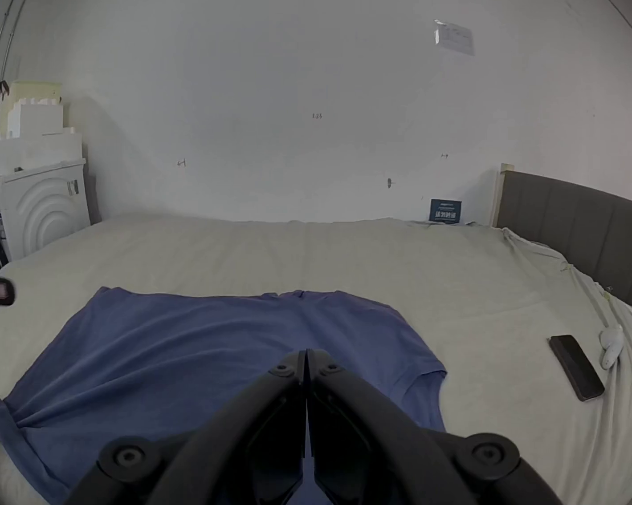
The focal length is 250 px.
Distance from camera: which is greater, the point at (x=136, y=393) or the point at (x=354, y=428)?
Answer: The point at (x=136, y=393)
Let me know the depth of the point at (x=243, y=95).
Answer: About 95.0 cm
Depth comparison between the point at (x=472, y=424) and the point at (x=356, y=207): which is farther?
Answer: The point at (x=356, y=207)
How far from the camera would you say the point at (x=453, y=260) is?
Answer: About 68.4 cm
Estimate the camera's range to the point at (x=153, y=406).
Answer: About 24.0 cm
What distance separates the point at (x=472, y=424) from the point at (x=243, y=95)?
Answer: About 127.1 cm
